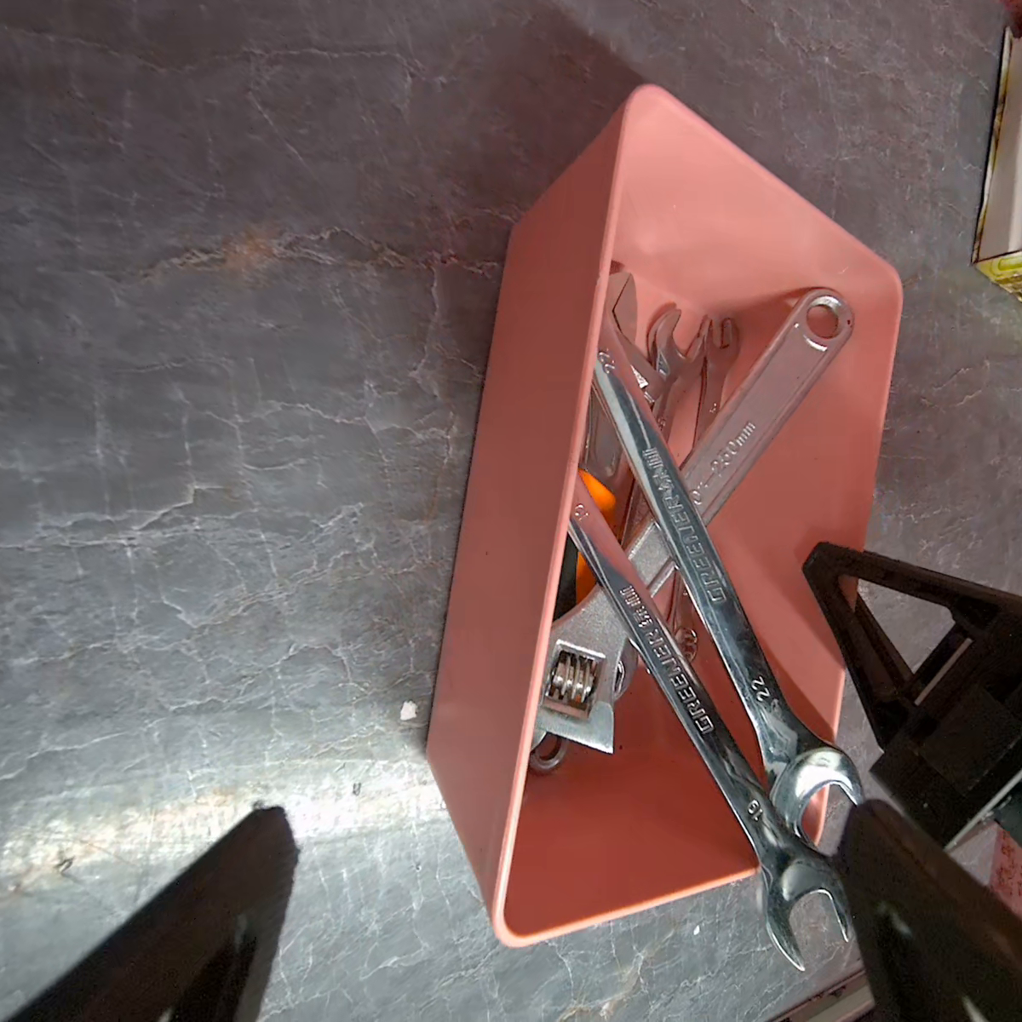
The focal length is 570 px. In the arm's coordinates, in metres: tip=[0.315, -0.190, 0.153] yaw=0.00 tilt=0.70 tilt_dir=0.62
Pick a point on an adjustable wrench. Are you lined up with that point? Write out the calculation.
Adjustable wrench: pixel (588, 633)
Where the gripper would land if lowered straight down: (349, 623)
Gap right in the image ≈ 0.084 m
Gap up in the image ≈ -0.010 m
Image right, in the arm's axes = (cos(yaw), sin(yaw)) = (cos(0.00), sin(0.00)) = (1.000, 0.000)
Image up, in the arm's axes = (-sin(yaw), cos(yaw)) = (0.000, 1.000)
Move = gap right * image right + gap up * image up = 0.084 * (1.000, 0.000) + (-0.010) * (0.000, 1.000) = (0.084, -0.010) m
New position = tip + move = (0.315, -0.190) + (0.084, -0.010) = (0.399, -0.200) m
Distance to move = sqrt(0.084^2 + (-0.010)^2) = 0.085 m
Lined up (within 0.02 m)? 0.085 >= 0.02, so no
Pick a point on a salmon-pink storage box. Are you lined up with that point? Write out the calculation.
Salmon-pink storage box: pixel (599, 839)
Where the gripper would land if lowered straight down: (349, 623)
Gap right in the image ≈ 0.076 m
Gap up in the image ≈ -0.079 m
Image right, in the arm's axes = (cos(yaw), sin(yaw)) = (cos(0.00), sin(0.00)) = (1.000, 0.000)
Image up, in the arm's axes = (-sin(yaw), cos(yaw)) = (0.000, 1.000)
Move = gap right * image right + gap up * image up = 0.076 * (1.000, 0.000) + (-0.079) * (0.000, 1.000) = (0.076, -0.079) m
New position = tip + move = (0.315, -0.190) + (0.076, -0.079) = (0.391, -0.269) m
Distance to move = sqrt(0.076^2 + (-0.079)^2) = 0.110 m
Lined up (within 0.02 m)? 0.110 >= 0.02, so no
